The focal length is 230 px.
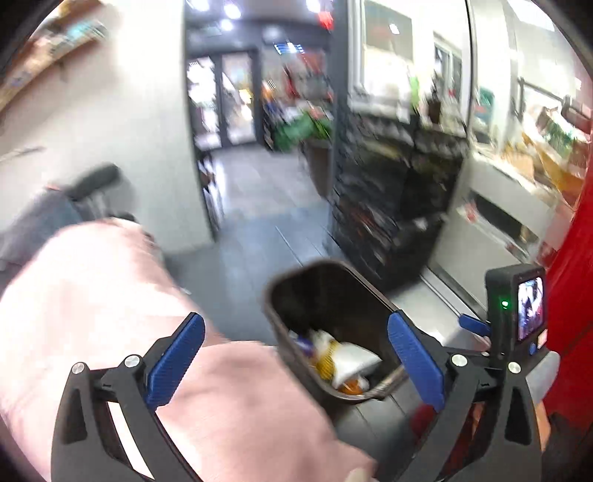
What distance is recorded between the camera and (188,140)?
3.372 ft

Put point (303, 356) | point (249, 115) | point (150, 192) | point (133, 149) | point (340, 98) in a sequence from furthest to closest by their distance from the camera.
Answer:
point (249, 115), point (340, 98), point (150, 192), point (133, 149), point (303, 356)

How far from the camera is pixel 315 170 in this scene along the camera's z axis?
82.13 inches

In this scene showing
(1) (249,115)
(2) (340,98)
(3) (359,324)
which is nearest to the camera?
(3) (359,324)

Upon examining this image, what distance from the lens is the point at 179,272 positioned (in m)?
1.229

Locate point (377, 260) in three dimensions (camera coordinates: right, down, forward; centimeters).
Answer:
(35.7, 5.3, 97.5)

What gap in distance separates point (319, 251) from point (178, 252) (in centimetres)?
93.4

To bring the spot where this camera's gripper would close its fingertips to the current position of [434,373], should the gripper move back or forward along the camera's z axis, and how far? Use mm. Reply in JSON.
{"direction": "back", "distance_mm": 68}

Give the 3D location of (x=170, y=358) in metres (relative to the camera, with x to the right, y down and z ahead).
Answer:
(-0.050, 0.044, 0.073)

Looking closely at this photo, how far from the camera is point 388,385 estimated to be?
285 millimetres

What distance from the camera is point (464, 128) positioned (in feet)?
2.103

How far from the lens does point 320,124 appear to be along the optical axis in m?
1.933

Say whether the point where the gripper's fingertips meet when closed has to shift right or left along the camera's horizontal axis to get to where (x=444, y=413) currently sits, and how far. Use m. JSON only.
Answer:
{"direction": "right", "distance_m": 0.042}

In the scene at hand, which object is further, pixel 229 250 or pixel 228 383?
pixel 229 250

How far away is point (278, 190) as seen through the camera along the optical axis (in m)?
2.456

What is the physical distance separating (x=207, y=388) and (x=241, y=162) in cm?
366.4

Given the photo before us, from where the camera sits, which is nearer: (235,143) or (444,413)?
(444,413)

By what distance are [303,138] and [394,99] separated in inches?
49.53

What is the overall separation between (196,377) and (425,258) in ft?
3.766

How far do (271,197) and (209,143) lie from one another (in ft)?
8.021

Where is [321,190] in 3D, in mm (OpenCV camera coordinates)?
(242, -582, 2208)

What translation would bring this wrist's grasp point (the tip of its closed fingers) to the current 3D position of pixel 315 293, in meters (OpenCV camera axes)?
(0.045, 0.075, 0.422)

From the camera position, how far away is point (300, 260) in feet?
4.321

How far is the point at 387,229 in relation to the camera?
856mm

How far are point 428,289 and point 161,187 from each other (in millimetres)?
1602

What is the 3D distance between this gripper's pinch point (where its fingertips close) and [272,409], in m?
0.100

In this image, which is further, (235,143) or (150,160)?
(235,143)
